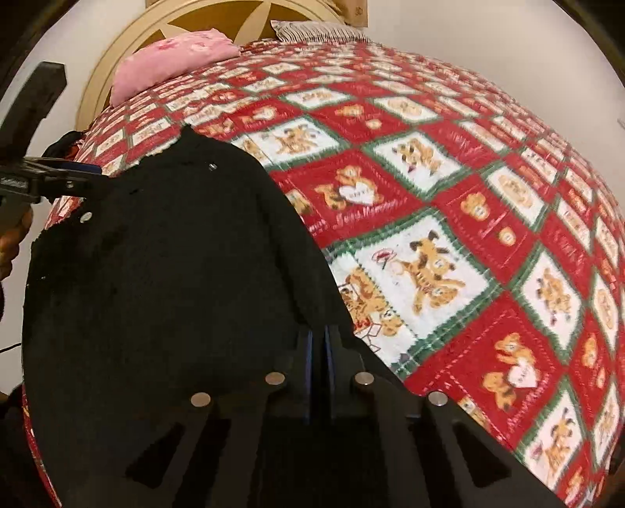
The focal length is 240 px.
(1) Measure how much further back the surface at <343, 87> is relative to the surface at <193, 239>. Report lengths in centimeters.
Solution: 16.4
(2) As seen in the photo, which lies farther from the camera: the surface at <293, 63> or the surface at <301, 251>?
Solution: surface at <293, 63>
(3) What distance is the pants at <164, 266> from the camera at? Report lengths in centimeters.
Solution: 14.2
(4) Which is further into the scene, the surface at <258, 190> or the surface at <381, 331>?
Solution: surface at <258, 190>
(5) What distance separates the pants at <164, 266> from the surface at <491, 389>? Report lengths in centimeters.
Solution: 22.7
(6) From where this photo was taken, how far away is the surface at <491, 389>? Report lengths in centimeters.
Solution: 10.2
